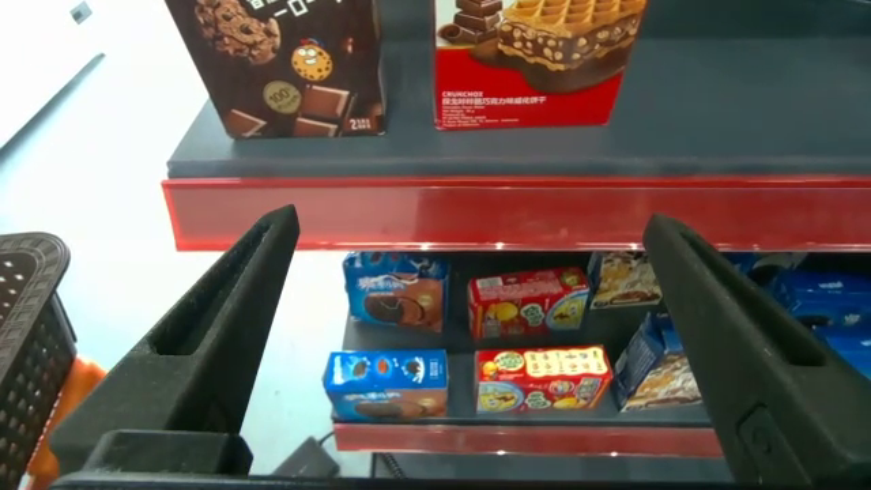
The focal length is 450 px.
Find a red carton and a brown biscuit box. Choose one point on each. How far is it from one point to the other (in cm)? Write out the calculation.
Red carton: pixel (534, 380), depth ≈ 48.2 cm
Brown biscuit box: pixel (286, 53), depth ≈ 20.8 cm
Gap in the image plane ≈ 29.3 cm
Depth gap = 48.2 - 20.8 = 27.4 cm
Distance = √(gap in the image plane² + depth gap²) = √(29.3² + 27.4²) = 40.1 cm
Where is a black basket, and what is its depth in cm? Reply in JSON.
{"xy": [34, 366], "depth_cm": 26.6}
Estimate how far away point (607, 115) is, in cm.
23.8
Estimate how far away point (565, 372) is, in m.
0.482
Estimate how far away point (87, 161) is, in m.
1.836
